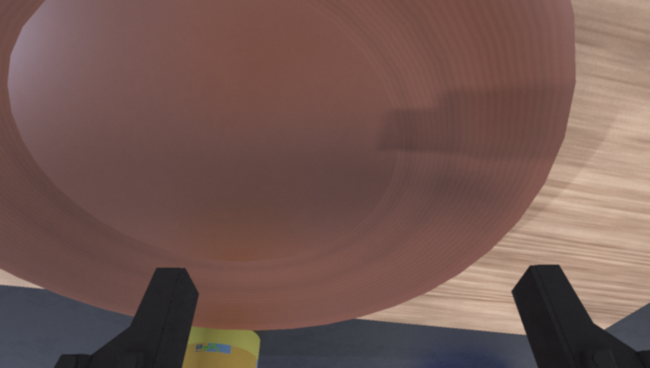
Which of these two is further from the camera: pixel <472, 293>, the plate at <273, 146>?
Pixel <472, 293>.
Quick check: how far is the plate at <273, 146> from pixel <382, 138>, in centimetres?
4.2 cm.
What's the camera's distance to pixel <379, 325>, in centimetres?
27.4 cm.
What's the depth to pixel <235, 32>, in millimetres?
118 mm.
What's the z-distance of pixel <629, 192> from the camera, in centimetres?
17.5 cm.
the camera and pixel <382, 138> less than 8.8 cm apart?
Nope.
